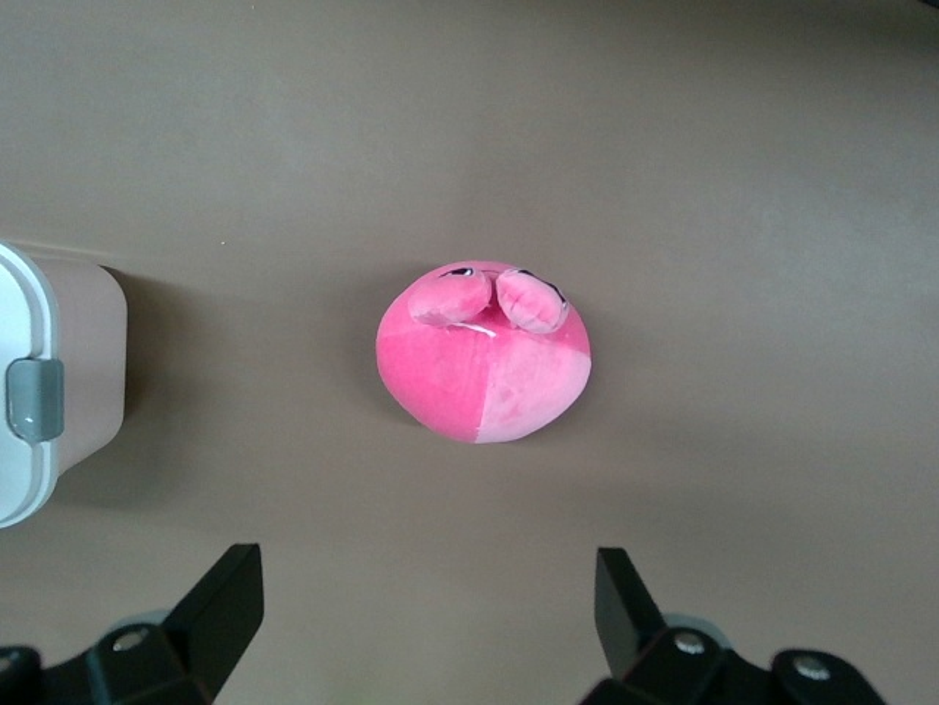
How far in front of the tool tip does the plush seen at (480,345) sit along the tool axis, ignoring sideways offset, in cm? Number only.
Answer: 26.5
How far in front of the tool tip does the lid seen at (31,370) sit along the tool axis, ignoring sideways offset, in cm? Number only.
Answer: 25.9
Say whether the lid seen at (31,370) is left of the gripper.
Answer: yes
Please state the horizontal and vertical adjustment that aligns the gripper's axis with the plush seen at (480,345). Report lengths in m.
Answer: 0.019 to the right, then 0.036 up
